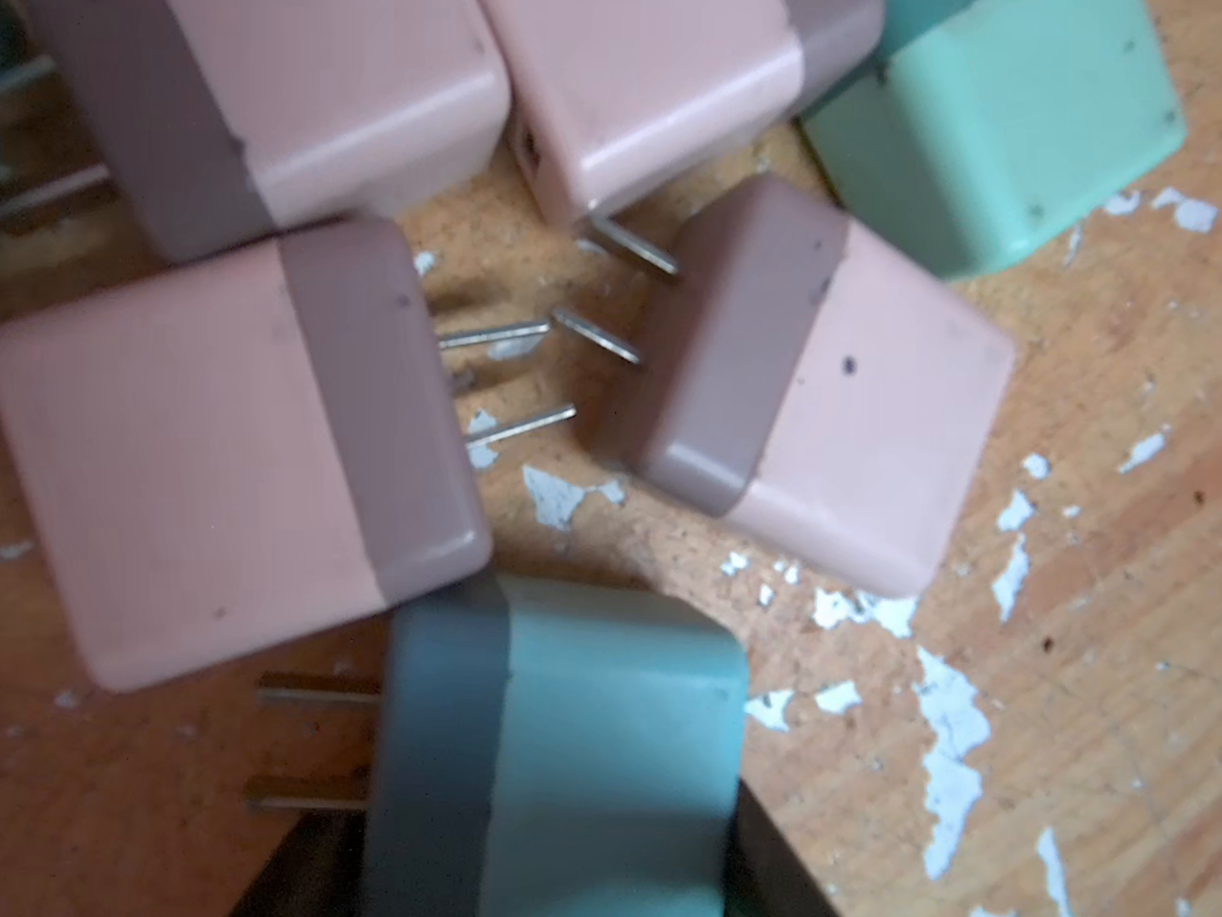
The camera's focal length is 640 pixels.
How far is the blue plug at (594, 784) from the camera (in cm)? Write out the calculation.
Physical size ≈ 4.4 cm
Edge pixels: (373, 763), (736, 798)
Size in the image = √((736 − 373)² + (798 − 763)²) = 365 px
Depth = focal length × physical size / size in the image = 640 × 4.4 / 365 = 7.7 cm
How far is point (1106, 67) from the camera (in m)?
0.09
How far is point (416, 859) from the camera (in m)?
0.07
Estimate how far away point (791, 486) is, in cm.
8.1
